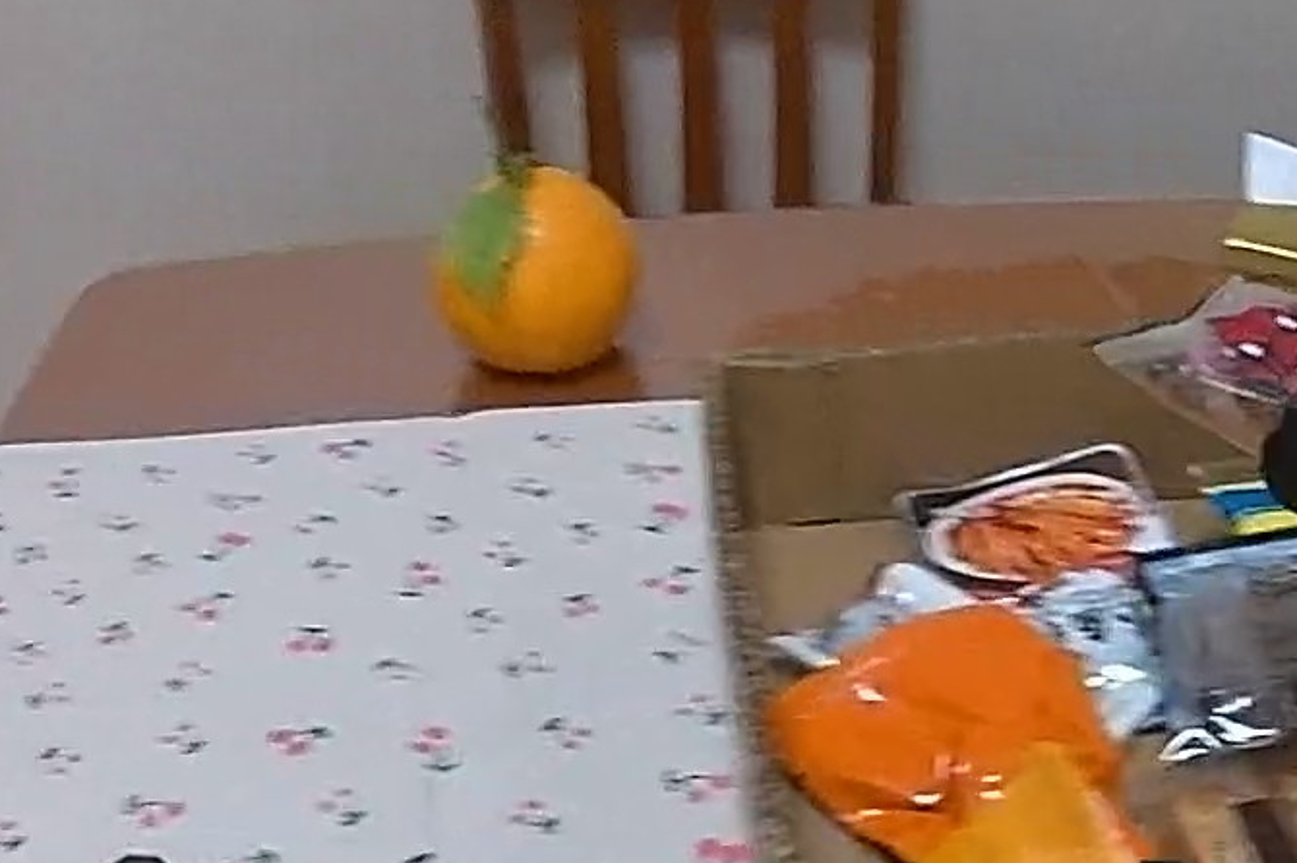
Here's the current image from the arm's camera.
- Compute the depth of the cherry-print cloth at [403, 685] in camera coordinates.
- Maybe 16.2 inches.
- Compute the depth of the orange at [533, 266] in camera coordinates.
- Maybe 20.7 inches.
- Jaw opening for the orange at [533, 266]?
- roughly 3.0 inches
